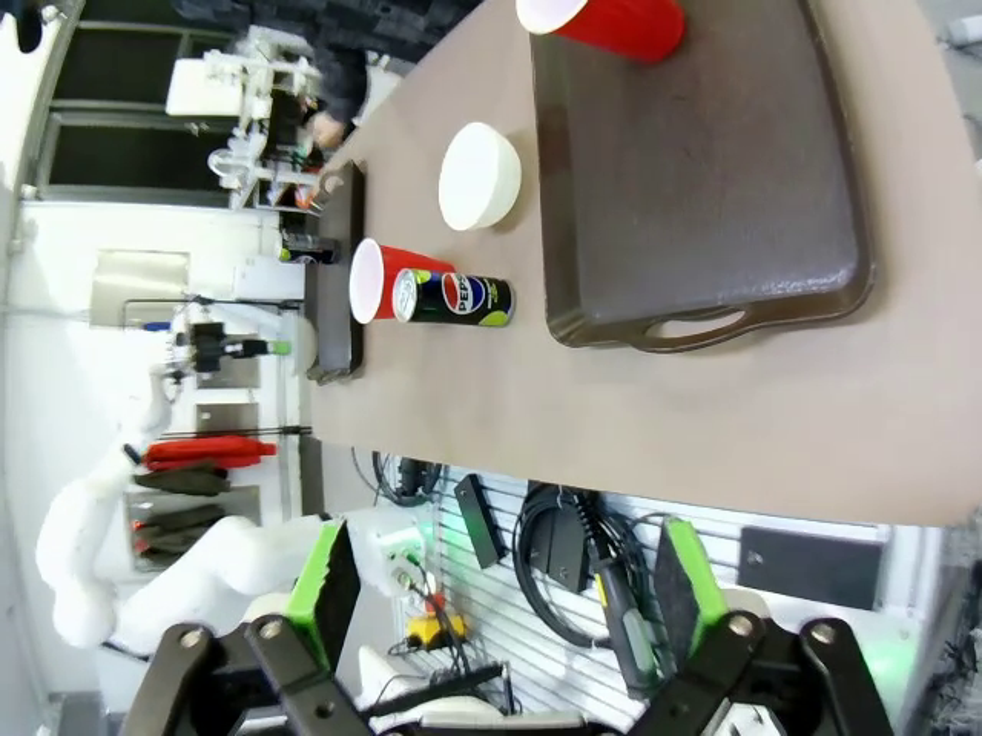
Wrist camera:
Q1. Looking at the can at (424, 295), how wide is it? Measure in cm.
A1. 4.8 centimetres.

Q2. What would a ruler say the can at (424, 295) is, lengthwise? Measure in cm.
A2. 12.5 centimetres.

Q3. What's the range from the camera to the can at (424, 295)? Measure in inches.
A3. 20.0 inches.

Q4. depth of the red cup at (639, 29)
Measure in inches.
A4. 13.6 inches.

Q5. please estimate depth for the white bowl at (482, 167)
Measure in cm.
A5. 53.0 centimetres.

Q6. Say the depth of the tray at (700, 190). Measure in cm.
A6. 37.5 centimetres.

